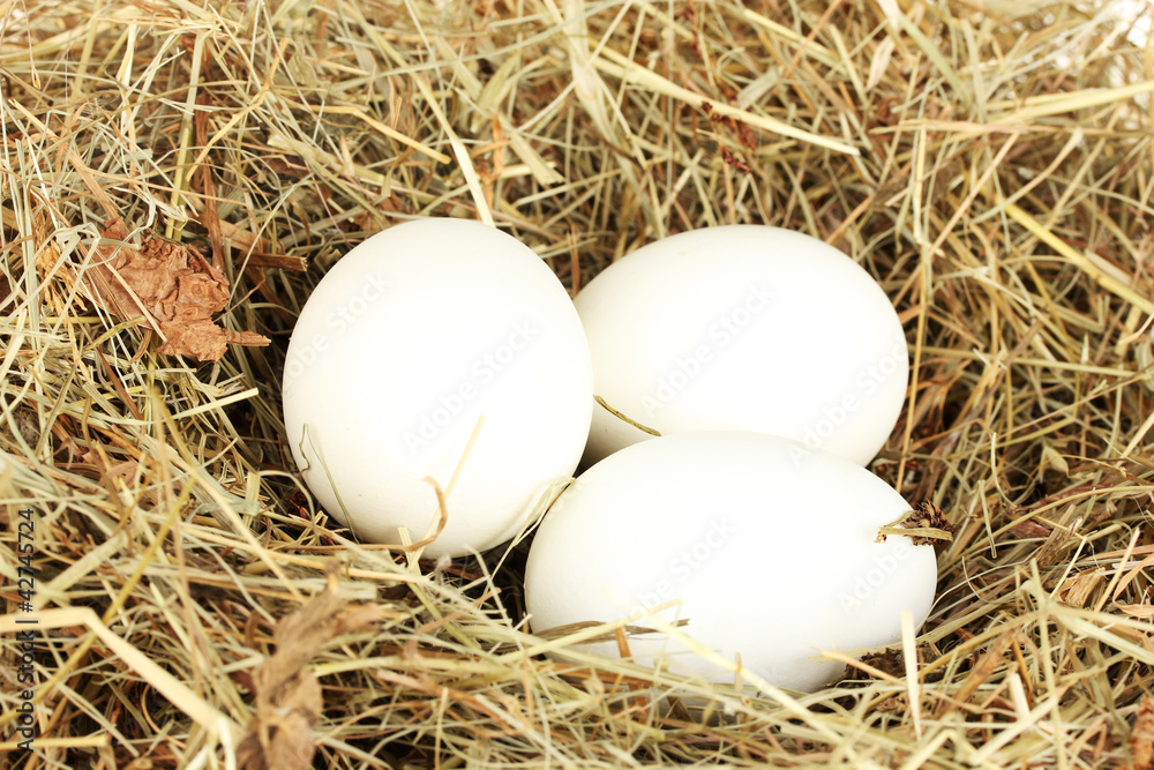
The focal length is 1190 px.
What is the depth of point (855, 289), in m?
0.195
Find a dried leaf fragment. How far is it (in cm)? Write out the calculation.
Pixel: (166, 293)
Opposite edges: (99, 247), (265, 344)
Size in pixels = √((265 - 99)² + (344 - 247)²) = 192 px
Physical size ≈ 2.8 cm
Distance = focal length · physical size / size in pixels = 1190 · 2.8 / 192 = 17.4 cm
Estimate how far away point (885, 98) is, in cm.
23.7
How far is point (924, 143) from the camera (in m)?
0.226
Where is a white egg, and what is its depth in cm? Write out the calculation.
Pixel: (729, 557)
Opposite edges: (536, 539), (934, 570)
Size in pixels = √((934 - 536)² + (570 - 539)²) = 399 px
Physical size ≈ 5.6 cm
Distance = focal length · physical size / size in pixels = 1190 · 5.6 / 399 = 16.7 cm
